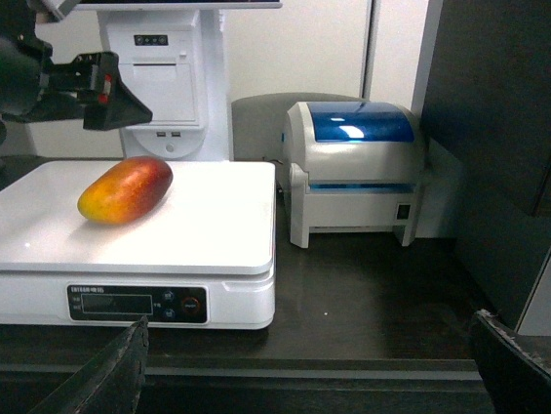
| range to the white-and-blue printer seen at (353, 171) from gripper tips | 41 cm |
